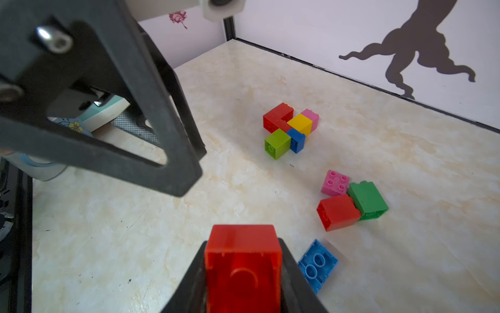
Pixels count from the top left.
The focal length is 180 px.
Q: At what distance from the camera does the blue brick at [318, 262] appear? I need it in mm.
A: 214
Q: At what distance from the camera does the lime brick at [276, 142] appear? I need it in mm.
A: 317
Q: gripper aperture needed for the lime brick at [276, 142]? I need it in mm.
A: 49
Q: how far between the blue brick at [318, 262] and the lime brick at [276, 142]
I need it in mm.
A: 177
